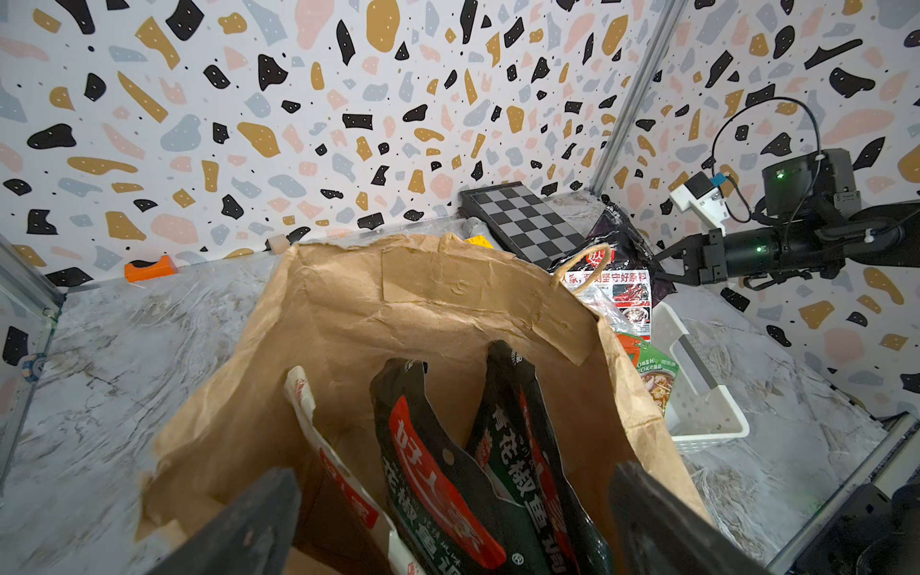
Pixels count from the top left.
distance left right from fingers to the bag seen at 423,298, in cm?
2.2 centimeters to the left to line up with the bag seen at 423,298.
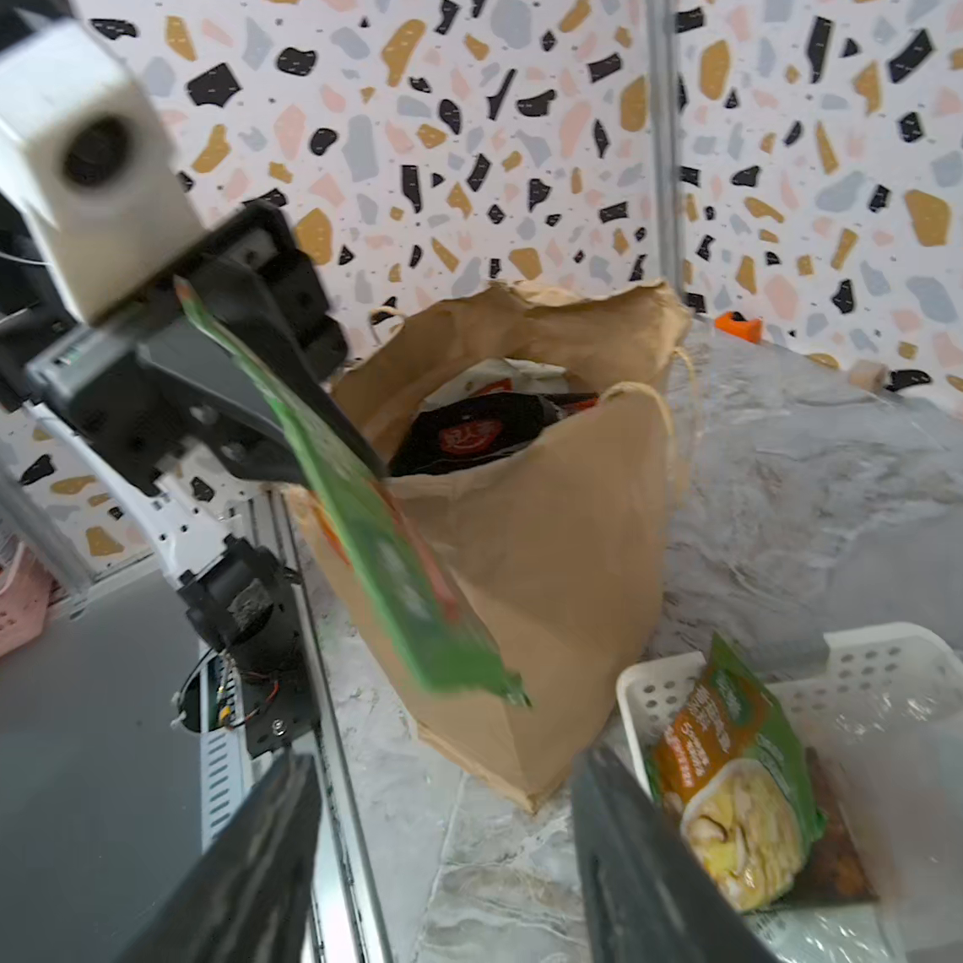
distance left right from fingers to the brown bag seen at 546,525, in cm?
5.3 centimeters to the right to line up with the brown bag seen at 546,525.
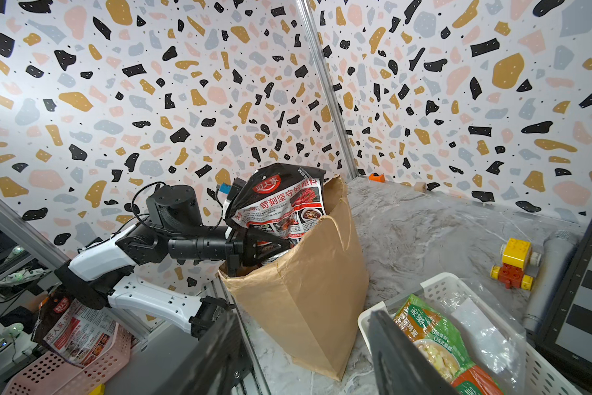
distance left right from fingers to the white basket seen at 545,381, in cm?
32.6 centimeters to the right to line up with the white basket seen at 545,381.
